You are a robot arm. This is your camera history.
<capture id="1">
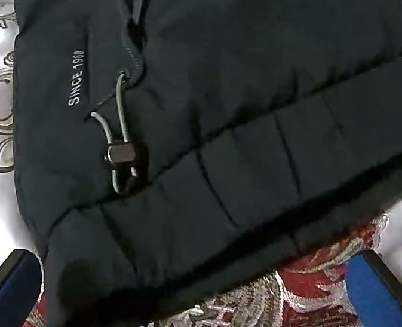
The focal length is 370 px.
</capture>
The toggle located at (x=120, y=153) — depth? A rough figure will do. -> Estimated at 13 cm.
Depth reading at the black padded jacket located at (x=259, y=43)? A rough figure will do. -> The depth is 15 cm.
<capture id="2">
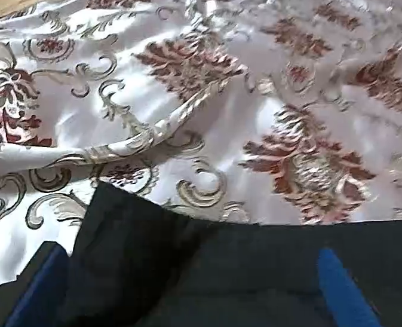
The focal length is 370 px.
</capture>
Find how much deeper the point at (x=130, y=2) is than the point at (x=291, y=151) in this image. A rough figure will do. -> It's 23 cm farther away.
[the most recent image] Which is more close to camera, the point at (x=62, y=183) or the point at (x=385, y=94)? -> It looks like the point at (x=62, y=183) is nearer.
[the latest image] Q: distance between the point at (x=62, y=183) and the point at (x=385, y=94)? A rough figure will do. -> I get 50 cm.
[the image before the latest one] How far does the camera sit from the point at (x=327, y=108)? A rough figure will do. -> Roughly 13 cm.
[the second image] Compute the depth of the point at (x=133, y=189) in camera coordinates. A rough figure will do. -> The camera is 33 cm from the point at (x=133, y=189).
